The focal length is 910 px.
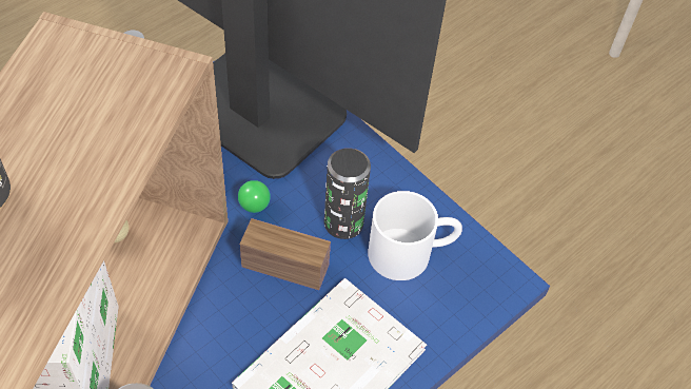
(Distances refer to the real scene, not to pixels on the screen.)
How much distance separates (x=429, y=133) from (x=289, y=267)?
1128 millimetres

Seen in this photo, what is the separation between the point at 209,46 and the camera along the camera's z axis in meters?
2.327

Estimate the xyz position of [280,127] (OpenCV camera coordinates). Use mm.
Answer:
(-92, -96, 1294)

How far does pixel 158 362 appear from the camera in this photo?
1.072 m

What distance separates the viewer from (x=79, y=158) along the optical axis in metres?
0.870

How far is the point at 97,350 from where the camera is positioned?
0.986 metres

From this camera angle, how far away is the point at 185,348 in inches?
43.09

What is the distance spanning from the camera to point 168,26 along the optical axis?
92.98 inches

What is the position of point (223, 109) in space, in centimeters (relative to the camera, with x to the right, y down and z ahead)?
(-17.6, -12.3, 130.8)

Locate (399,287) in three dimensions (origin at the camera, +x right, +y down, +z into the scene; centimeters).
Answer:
(7.0, 11.9, 116.1)

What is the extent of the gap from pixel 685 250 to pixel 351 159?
47.56 inches

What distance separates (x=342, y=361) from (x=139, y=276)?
280 millimetres

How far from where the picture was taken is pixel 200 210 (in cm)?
118.4

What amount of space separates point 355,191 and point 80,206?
37.5 cm

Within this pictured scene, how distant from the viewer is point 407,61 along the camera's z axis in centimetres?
102.5

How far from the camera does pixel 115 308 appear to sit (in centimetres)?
108.9

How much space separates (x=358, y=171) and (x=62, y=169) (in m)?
0.371
